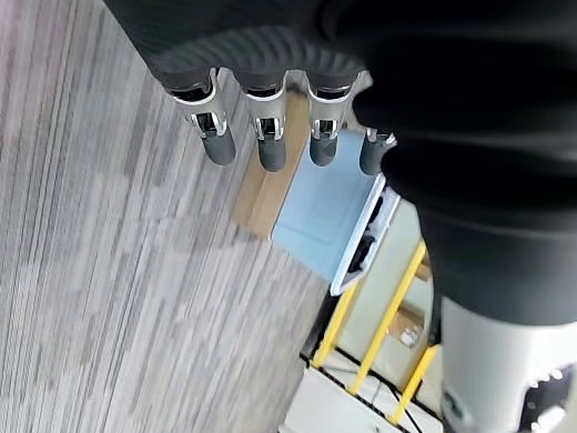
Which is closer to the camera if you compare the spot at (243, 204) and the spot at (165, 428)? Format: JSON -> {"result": "spot at (243, 204)"}
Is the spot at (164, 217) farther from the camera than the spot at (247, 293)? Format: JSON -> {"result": false}
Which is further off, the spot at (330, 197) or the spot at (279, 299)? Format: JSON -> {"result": "spot at (279, 299)"}
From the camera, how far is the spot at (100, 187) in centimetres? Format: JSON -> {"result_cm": 71.6}
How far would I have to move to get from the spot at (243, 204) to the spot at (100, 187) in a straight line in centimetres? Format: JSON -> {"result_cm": 45.0}
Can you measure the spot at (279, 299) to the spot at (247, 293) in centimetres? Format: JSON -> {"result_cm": 33.8}
